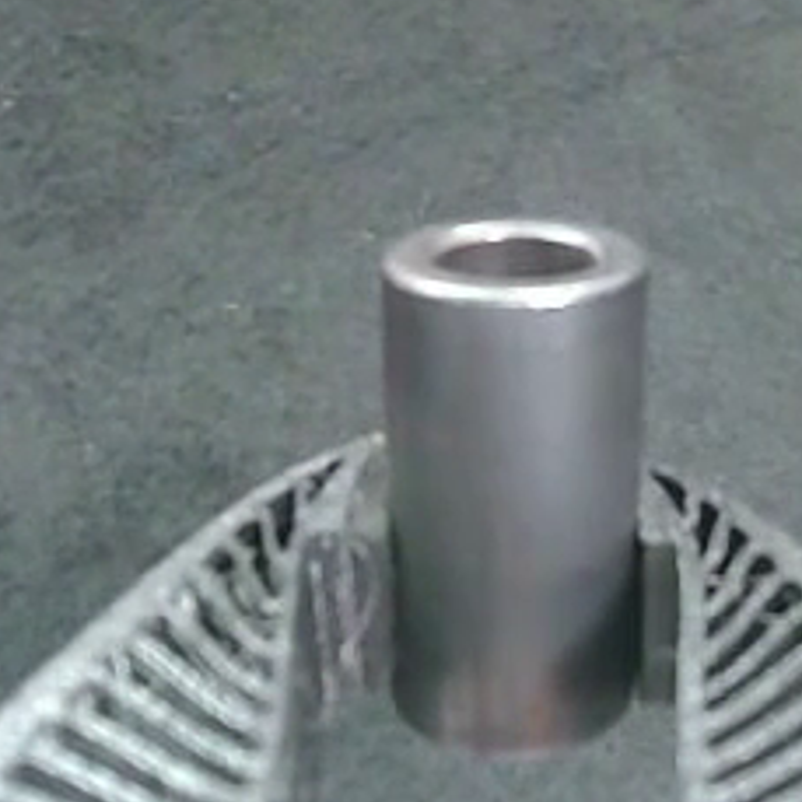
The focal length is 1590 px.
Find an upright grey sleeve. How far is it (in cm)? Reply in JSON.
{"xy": [513, 467], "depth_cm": 11.1}
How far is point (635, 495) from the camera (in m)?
0.117
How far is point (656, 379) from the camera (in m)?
0.198
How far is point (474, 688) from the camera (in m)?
0.117
